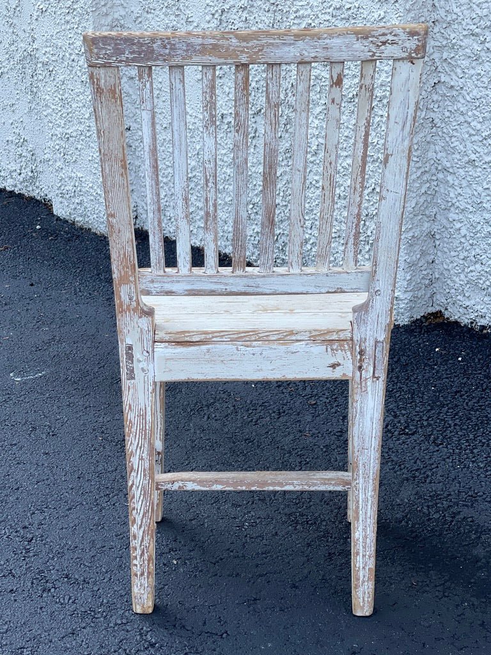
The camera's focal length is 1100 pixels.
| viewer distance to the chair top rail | 1.47 m |
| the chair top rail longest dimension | 0.45 m |
